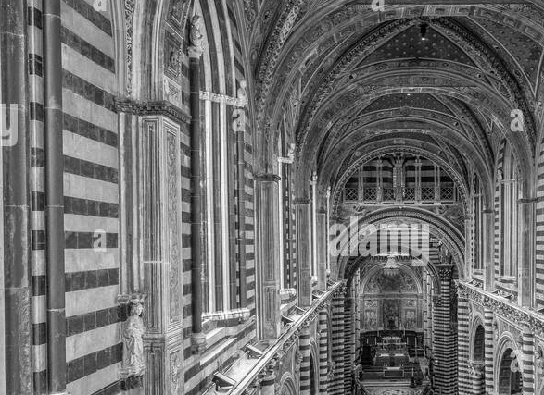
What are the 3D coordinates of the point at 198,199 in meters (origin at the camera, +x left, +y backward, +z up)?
(1.04, -10.44, -0.06)

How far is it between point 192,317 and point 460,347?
90.8 ft

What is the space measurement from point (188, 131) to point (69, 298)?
502cm

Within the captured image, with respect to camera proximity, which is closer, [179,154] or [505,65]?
[179,154]

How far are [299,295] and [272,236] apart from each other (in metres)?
8.05

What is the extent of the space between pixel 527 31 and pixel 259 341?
29.8ft

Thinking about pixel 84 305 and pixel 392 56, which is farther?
pixel 392 56

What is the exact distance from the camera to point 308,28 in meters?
15.1

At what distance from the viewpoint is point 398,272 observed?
190ft

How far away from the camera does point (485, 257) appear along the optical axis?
29.6m

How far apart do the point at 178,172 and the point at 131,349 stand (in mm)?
2315

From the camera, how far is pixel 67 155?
6316 millimetres

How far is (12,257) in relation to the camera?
5430 millimetres

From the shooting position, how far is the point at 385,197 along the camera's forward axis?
39.5m

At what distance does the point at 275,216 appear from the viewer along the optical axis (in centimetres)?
1621

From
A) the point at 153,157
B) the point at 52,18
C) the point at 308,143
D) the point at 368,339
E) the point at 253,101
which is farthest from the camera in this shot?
the point at 368,339

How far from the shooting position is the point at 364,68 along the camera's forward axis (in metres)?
22.7

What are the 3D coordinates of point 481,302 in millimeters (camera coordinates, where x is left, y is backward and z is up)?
(-9220, -28897, -4581)

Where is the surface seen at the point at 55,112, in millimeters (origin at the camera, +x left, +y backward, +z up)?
(1684, -5905, 644)

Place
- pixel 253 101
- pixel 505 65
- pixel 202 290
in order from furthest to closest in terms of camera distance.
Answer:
pixel 505 65 > pixel 253 101 > pixel 202 290

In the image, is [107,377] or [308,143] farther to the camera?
[308,143]

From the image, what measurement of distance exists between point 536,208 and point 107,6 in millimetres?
17214

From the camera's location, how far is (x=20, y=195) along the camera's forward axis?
217 inches
